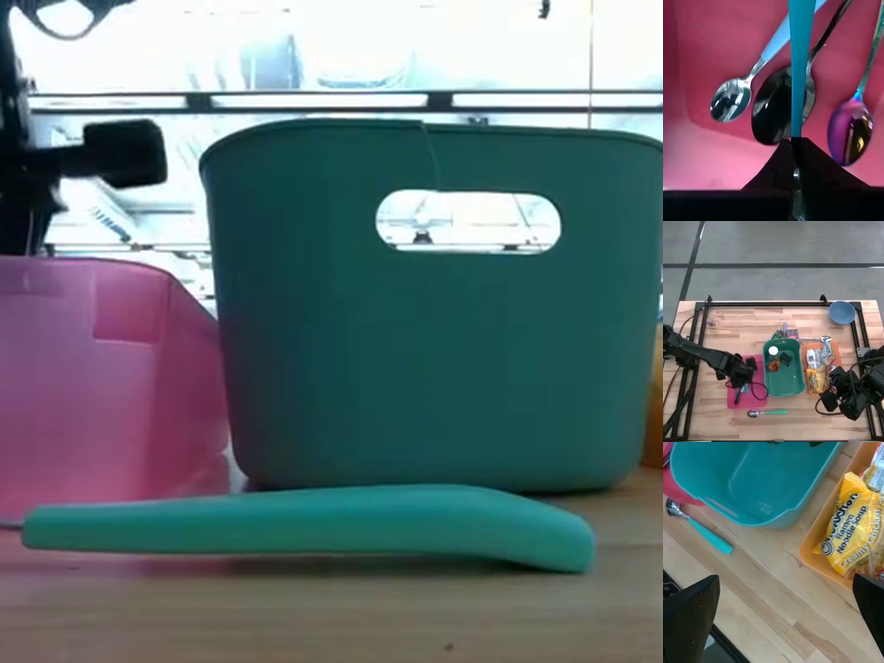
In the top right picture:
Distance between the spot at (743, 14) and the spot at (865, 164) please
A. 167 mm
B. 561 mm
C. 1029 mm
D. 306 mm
A. 167 mm
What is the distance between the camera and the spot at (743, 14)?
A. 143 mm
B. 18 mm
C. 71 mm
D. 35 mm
A. 143 mm
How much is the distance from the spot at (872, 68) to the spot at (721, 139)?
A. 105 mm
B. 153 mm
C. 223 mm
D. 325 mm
B. 153 mm
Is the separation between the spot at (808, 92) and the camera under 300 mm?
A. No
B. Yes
B. Yes
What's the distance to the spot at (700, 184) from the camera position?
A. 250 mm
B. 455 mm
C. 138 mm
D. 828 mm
A. 250 mm
